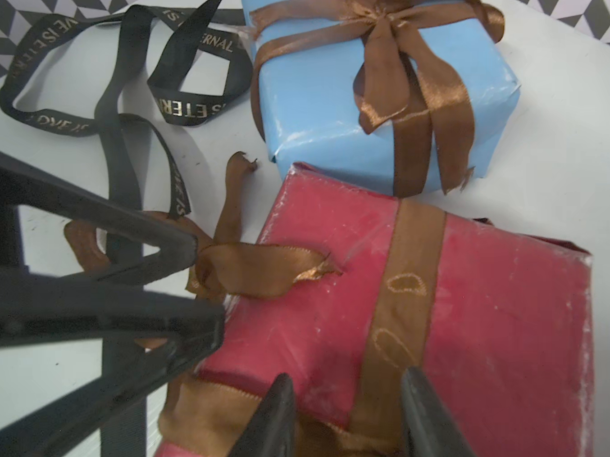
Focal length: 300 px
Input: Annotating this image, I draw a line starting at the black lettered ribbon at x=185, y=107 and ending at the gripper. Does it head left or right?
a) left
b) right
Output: b
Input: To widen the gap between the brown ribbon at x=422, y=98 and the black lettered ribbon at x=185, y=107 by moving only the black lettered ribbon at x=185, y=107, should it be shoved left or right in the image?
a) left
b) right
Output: a
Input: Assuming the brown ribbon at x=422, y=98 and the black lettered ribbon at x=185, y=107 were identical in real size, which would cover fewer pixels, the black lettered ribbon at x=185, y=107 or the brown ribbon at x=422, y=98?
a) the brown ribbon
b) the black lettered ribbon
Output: b
